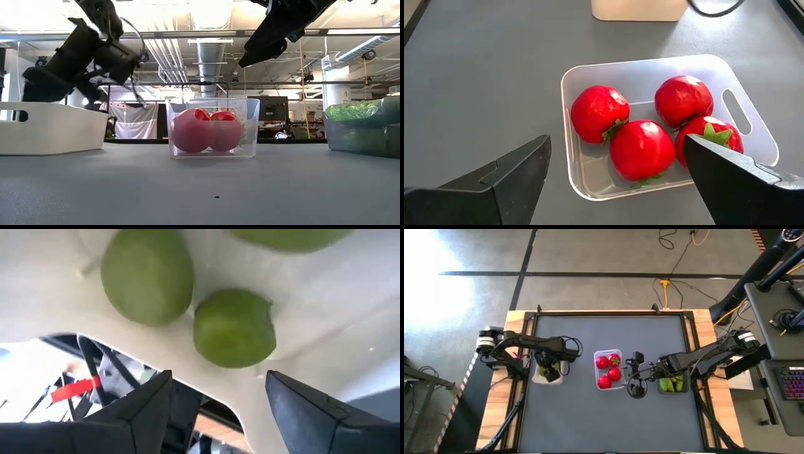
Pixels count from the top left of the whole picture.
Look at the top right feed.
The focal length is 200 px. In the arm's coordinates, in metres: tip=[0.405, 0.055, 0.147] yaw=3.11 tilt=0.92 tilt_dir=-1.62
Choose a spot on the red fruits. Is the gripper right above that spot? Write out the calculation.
Red fruits: pixel (599, 112)
Going straight down, the gripper lands at: (609, 196)
Gap right in the image ≈ -0.014 m
Gap up in the image ≈ 0.073 m
Image right, in the arm's axes = (cos(yaw), sin(yaw)) = (cos(3.11), sin(3.11)) = (-1.000, 0.032)
Image up, in the arm's axes = (-sin(yaw), cos(yaw)) = (-0.032, -1.000)
Move = gap right × image right + gap up × image up = -0.014 × (-1.000, 0.032) + 0.073 × (-0.032, -1.000) = (0.012, -0.073) m
Goal = tip + move = (0.405, 0.055) + (0.012, -0.073) = (0.417, -0.018) m
Length of the move = √(0.012² + (-0.073)²) = 0.074 m
Lined up (within 0.02 m)? 0.074 ≥ 0.02, so no
